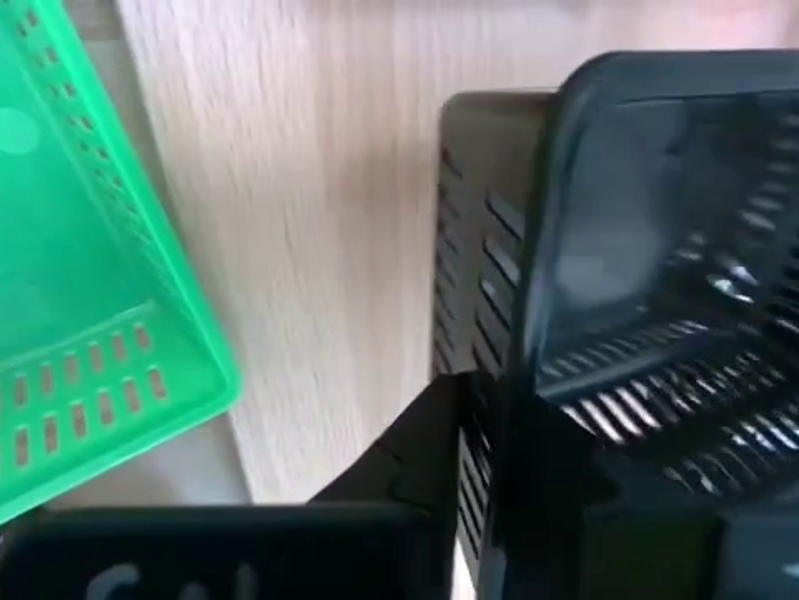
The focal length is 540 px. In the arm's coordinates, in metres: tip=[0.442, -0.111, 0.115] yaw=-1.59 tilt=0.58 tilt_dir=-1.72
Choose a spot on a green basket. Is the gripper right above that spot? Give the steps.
Green basket: at (59, 360)
Where the gripper would land: (314, 278)
Gap right in the image ≈ -0.075 m
Gap up in the image ≈ -0.021 m
Image right, in the arm's axes = (cos(yaw), sin(yaw)) = (cos(-1.59), sin(-1.59)) = (-0.019, -1.000)
Image up, in the arm's axes = (-sin(yaw), cos(yaw)) = (1.000, -0.019)
Move = gap right * image right + gap up * image up = -0.075 * (-0.019, -1.000) + (-0.021) * (1.000, -0.019) = (-0.020, 0.075) m
Target = tip + move = (0.442, -0.111) + (-0.020, 0.075) = (0.422, -0.036) m
Distance to move = sqrt((-0.020)^2 + 0.075^2) = 0.078 m
Lined up (within 0.02 m)? 0.078 >= 0.02, so no
